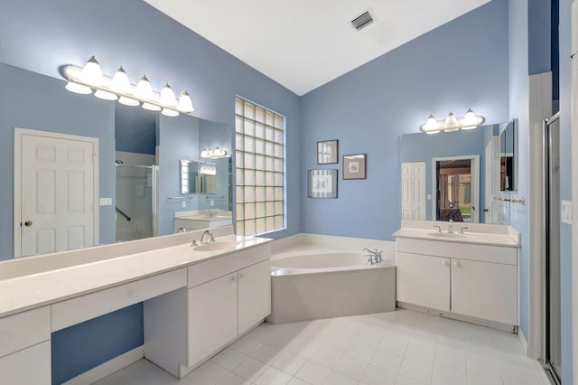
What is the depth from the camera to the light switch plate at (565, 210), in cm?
116.6
